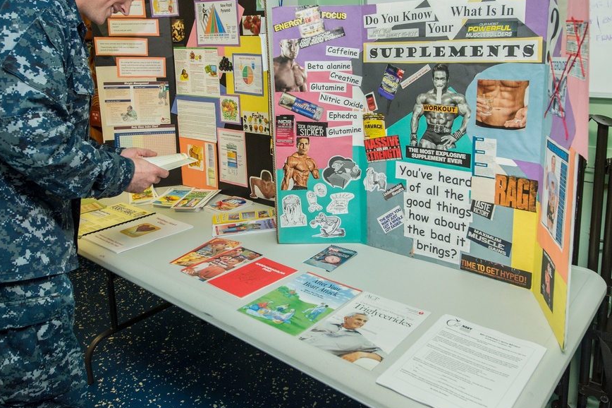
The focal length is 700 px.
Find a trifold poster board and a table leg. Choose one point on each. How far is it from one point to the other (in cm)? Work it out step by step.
Trifold poster board: pixel (438, 130), depth: about 142.1 cm
Table leg: pixel (115, 323), depth: about 193.1 cm
Difference in the image plane: about 90.9 cm
Depth difference = 193.1 - 142.1 = 51.0 cm
Straight-line distance = sqrt(difference in the image plane^2 + depth difference^2) = sqrt(90.9^2 + 51.0^2) = 104.2 cm
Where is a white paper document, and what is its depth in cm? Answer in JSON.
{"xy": [465, 371], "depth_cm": 113.0}
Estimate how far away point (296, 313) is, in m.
1.323
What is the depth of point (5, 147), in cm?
121.6
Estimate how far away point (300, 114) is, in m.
1.577
